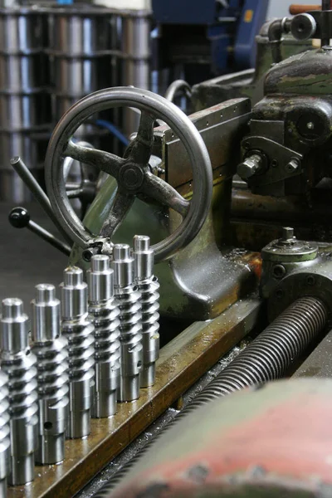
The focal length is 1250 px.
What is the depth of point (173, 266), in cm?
185.9
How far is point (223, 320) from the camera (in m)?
1.86
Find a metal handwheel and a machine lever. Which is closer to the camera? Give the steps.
Metal handwheel: pixel (129, 170), depth ≈ 173.4 cm
Machine lever: pixel (26, 222), depth ≈ 215.0 cm
Comparison: 173.4 < 215.0
Answer: metal handwheel
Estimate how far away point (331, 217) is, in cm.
219.3
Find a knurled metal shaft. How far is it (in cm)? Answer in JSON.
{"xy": [50, 375], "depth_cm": 137.2}
